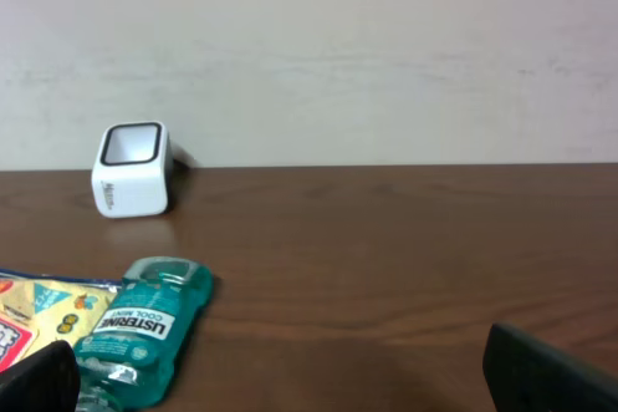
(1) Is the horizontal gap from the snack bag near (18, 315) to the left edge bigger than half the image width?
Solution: no
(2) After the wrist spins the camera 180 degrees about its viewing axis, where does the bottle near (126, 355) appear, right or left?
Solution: right
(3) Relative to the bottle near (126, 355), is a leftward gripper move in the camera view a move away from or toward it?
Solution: toward
